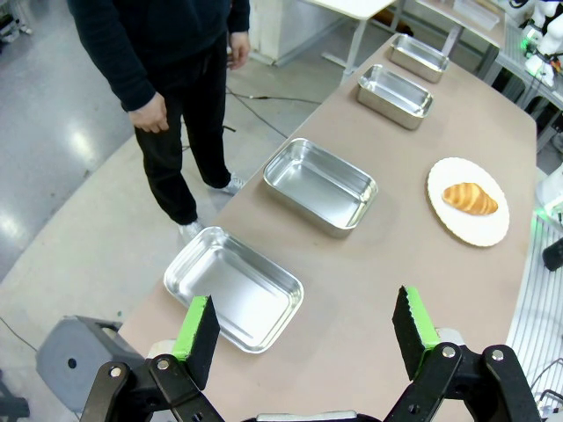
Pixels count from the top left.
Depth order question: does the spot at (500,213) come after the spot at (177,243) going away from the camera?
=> Nope
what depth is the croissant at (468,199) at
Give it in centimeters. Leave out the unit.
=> 58.2
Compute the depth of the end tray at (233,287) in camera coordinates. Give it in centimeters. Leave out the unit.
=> 49.1
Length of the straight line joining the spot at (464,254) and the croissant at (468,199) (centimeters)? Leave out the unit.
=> 11.5
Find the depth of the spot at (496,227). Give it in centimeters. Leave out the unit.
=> 58.6
